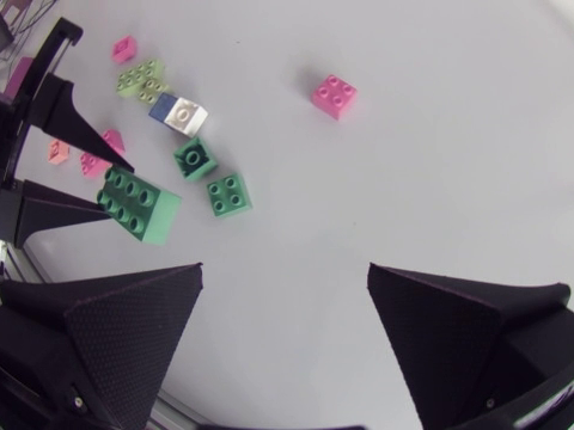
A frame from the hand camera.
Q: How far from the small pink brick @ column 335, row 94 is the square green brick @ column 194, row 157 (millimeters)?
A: 145
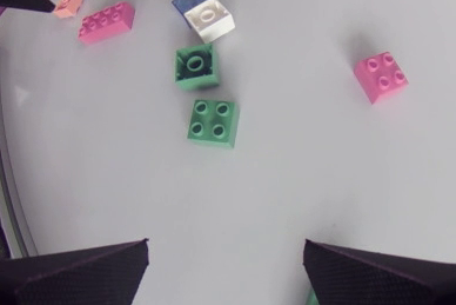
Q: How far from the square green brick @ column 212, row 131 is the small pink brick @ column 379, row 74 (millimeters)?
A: 131
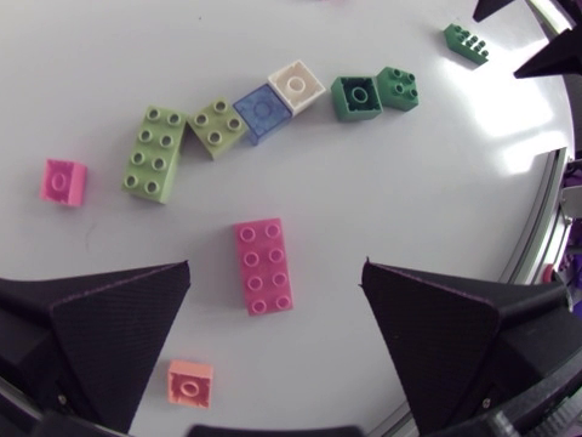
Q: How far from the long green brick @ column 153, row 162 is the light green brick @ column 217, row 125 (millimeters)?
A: 49
